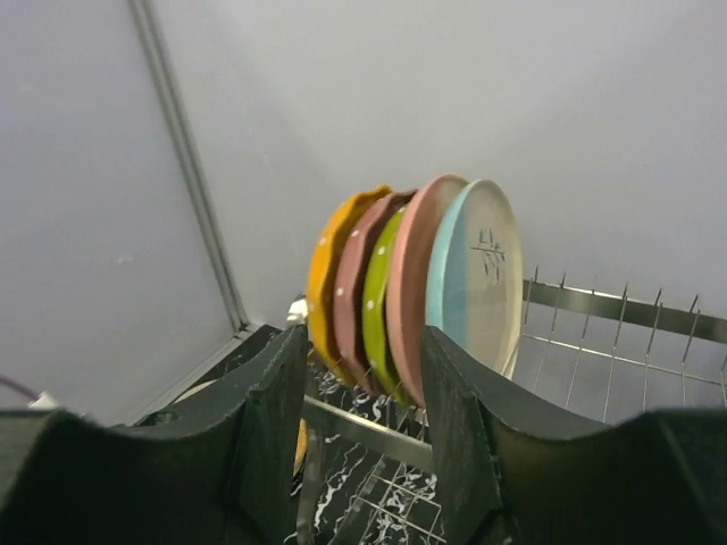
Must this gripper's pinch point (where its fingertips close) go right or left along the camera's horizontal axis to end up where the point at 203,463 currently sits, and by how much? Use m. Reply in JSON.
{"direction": "left", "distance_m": 0.019}

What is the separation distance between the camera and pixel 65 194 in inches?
28.05

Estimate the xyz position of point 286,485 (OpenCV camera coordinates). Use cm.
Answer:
(-2.1, 5.3, 11.3)

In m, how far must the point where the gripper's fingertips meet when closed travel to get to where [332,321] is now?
0.218

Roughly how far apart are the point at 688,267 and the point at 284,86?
59.8 cm

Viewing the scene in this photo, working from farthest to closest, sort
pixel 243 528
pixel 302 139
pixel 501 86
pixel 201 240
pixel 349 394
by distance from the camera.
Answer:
pixel 201 240, pixel 349 394, pixel 302 139, pixel 501 86, pixel 243 528

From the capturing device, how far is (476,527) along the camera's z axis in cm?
7.9

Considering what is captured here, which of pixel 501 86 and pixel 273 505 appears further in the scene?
pixel 501 86

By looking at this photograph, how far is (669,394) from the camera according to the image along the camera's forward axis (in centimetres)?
60.7

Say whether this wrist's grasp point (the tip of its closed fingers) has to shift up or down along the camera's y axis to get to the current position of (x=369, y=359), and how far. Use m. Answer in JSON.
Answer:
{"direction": "down", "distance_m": 0.045}

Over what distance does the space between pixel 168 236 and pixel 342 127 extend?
45.0cm

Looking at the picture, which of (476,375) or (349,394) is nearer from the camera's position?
(476,375)

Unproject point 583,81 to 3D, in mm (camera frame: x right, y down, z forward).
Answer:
(230, -210, 471)

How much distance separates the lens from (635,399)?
639 mm

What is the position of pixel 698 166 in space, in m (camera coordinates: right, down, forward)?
(0.343, -0.115, 0.456)

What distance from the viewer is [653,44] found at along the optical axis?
1.395 feet

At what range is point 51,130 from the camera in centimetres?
67.4

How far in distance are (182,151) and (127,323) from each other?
13.74 inches

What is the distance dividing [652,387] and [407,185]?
448 millimetres

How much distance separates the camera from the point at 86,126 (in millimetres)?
714

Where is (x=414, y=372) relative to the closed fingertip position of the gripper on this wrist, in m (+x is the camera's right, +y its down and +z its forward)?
(0.036, 0.051, 0.180)

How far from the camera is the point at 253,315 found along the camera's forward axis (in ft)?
3.553

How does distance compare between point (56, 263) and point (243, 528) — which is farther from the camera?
point (56, 263)

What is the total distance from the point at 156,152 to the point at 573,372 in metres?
0.816

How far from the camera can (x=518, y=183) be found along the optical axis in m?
0.565

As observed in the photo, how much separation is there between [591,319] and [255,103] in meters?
0.612

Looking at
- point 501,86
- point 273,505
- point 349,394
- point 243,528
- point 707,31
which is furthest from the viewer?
point 349,394
